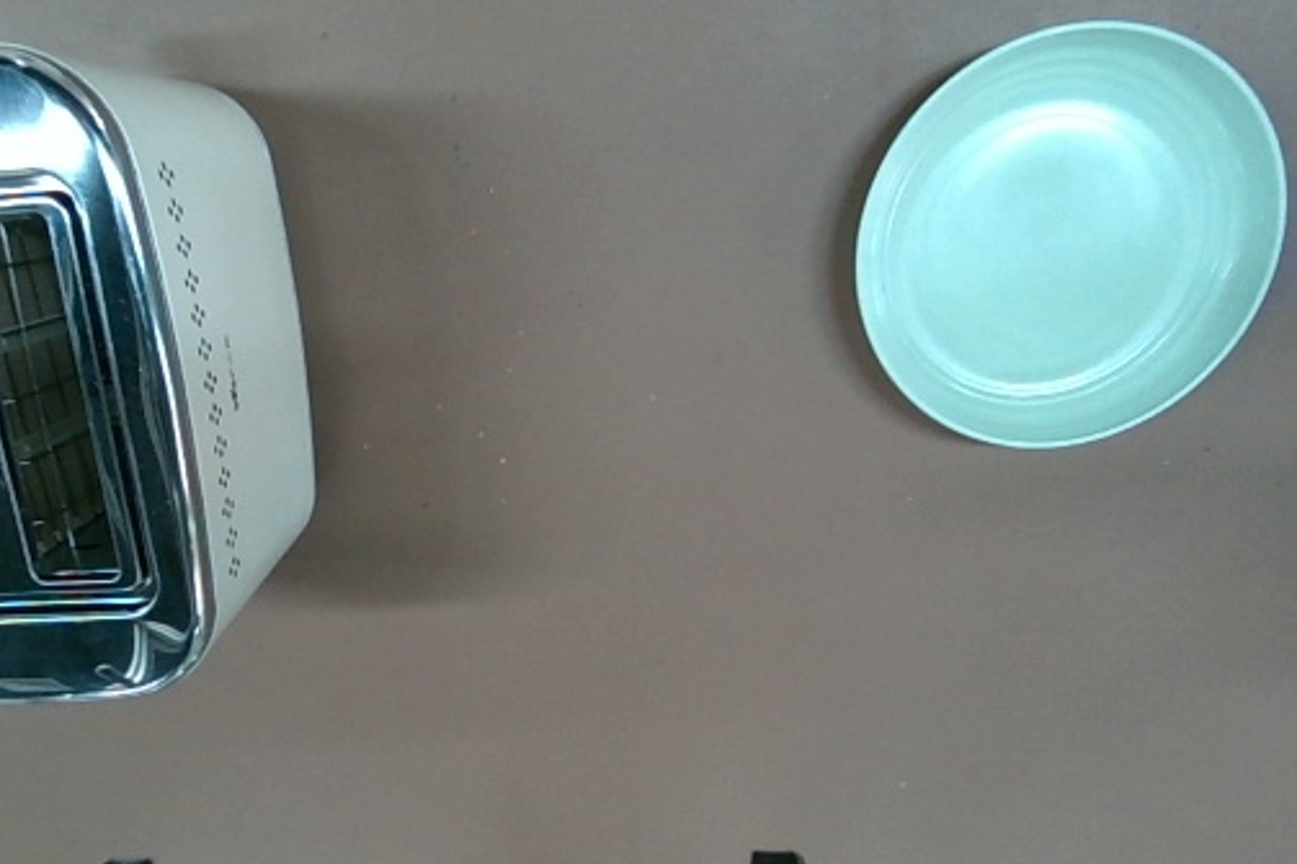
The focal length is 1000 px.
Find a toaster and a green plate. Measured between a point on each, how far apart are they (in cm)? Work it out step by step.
Toaster: at (83, 217), depth ≈ 34.0 cm
Green plate: at (1073, 217), depth ≈ 48.6 cm
Offset in the image plane ≈ 42.2 cm
Depth offset = 48.6 - 34.0 = 14.6 cm
Straight-line distance = sqrt(offset in the image plane^2 + depth offset^2) = sqrt(42.2^2 + 14.6^2) = 44.7 cm
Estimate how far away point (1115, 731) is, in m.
0.581
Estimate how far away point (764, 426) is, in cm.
53.6
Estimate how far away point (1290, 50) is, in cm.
46.3
